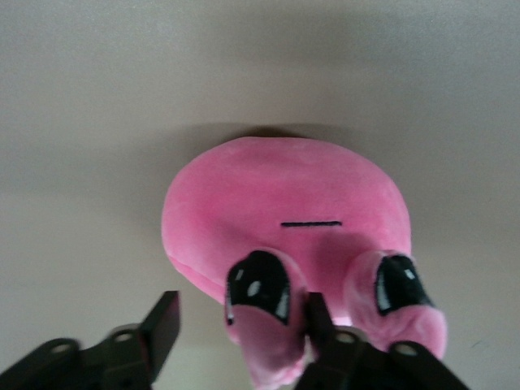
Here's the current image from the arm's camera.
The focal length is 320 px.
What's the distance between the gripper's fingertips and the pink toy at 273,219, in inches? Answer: around 2.2 inches
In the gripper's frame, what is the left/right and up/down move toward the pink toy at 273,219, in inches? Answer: right by 0.7 inches, up by 1.9 inches
